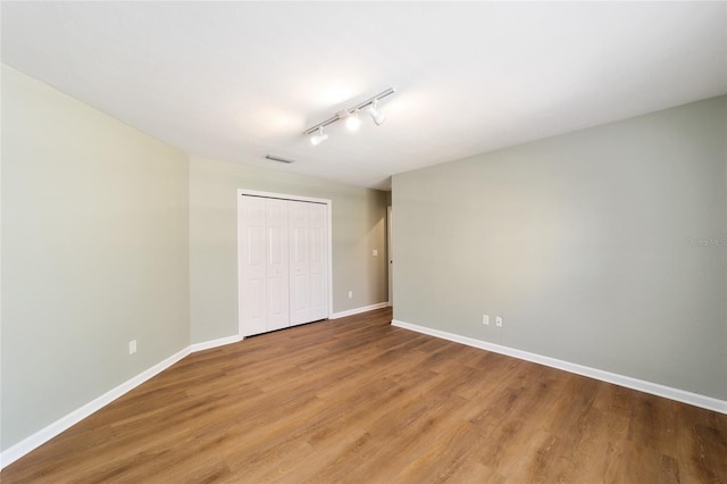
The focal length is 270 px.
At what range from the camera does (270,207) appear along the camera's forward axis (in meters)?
4.21

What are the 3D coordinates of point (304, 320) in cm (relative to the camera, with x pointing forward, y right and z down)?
(459, -99, 133)

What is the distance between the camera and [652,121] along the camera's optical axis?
7.95 ft

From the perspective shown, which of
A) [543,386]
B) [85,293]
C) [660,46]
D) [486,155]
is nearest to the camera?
[660,46]

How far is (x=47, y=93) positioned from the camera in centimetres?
189

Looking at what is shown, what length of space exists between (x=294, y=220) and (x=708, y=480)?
4571 millimetres

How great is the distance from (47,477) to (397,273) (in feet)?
12.7

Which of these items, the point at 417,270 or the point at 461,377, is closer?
the point at 461,377

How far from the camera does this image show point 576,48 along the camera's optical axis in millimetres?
1609

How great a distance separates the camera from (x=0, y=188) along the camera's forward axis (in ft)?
5.40

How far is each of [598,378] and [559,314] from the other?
0.65 metres

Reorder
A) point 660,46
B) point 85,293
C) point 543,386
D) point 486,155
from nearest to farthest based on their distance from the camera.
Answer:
1. point 660,46
2. point 85,293
3. point 543,386
4. point 486,155

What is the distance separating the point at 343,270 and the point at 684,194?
4250 millimetres

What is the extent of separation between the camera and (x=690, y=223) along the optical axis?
227 centimetres

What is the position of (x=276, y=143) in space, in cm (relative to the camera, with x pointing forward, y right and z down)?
(306, -98, -110)

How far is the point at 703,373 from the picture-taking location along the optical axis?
220cm

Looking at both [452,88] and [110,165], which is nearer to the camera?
[452,88]

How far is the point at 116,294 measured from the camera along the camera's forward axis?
2410 millimetres

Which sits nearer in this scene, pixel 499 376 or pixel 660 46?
pixel 660 46

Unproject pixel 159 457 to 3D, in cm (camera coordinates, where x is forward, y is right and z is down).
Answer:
(171, -128, 136)

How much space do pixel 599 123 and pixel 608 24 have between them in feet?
5.03

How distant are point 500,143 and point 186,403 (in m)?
4.07

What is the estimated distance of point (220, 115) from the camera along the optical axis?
93.5 inches
